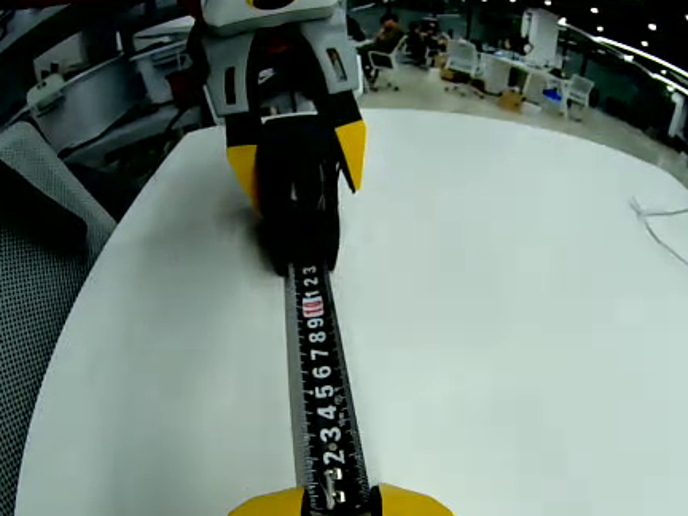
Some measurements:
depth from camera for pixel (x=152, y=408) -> 13.8 centimetres
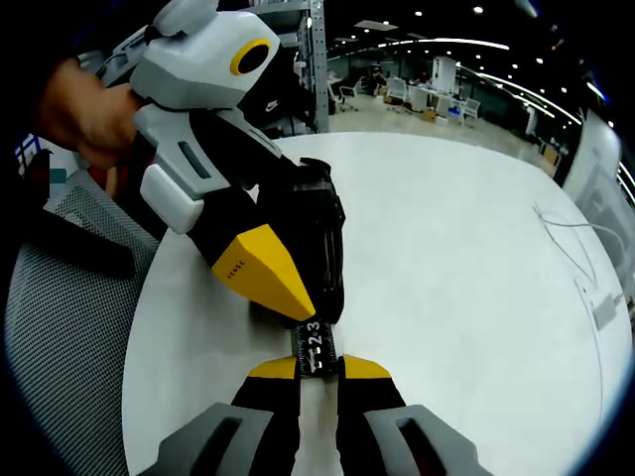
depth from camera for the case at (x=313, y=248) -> 10.0 centimetres
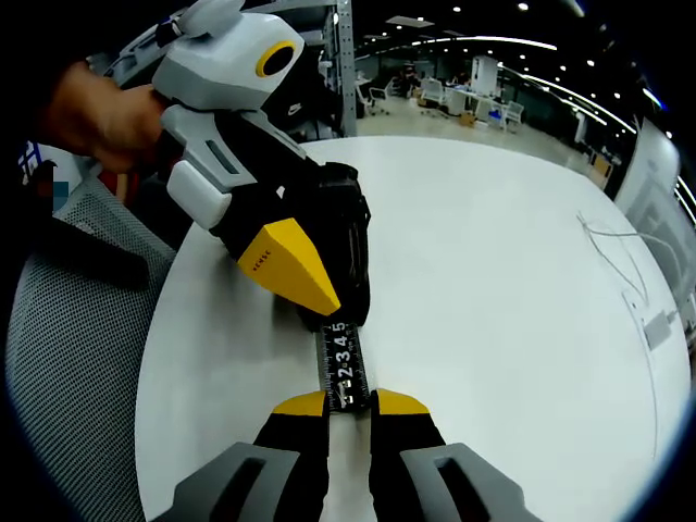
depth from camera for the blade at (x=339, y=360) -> 12.2 centimetres
